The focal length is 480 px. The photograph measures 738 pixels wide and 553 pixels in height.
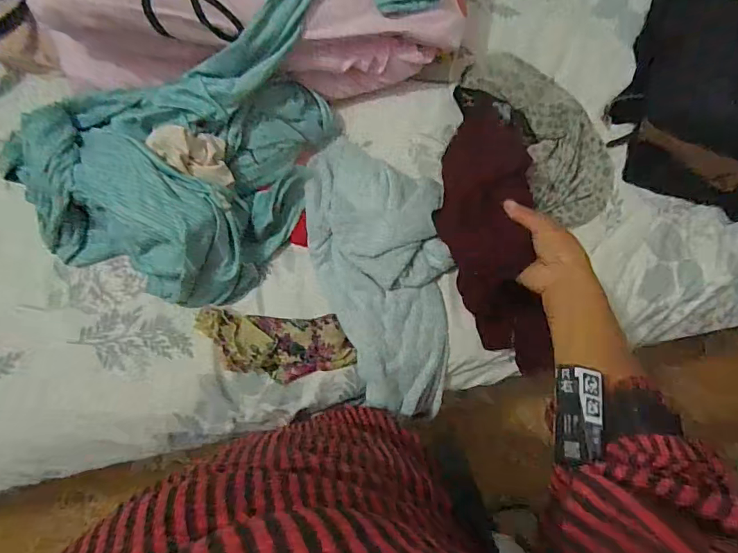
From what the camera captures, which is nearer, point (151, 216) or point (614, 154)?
point (151, 216)

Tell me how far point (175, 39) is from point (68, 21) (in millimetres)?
111

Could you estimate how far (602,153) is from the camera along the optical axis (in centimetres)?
80.2

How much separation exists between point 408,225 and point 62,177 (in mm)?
468

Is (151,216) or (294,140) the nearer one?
(151,216)

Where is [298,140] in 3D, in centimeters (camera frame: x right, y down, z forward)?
(-10.4, -20.3, 71.7)

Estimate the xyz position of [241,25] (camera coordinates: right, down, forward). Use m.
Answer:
(-0.161, -0.317, 0.609)

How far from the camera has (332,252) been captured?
0.732 meters

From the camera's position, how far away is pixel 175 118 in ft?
2.168

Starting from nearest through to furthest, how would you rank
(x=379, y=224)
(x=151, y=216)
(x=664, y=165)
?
(x=151, y=216) < (x=379, y=224) < (x=664, y=165)

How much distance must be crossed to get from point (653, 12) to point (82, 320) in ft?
3.698

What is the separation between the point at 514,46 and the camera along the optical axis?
826 millimetres

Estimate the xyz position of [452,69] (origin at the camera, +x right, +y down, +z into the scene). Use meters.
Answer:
(0.141, -0.348, 0.799)

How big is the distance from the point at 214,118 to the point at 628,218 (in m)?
0.698

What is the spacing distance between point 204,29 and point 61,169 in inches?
10.38

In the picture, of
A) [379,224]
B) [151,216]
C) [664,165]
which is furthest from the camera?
[664,165]

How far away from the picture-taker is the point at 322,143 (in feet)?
2.403

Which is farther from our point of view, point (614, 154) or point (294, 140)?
point (614, 154)

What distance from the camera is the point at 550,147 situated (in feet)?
2.495

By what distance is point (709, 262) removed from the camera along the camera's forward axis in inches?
33.13

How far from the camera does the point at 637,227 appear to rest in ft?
2.706

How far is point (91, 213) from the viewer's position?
0.685 meters

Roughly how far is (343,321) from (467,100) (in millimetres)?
408
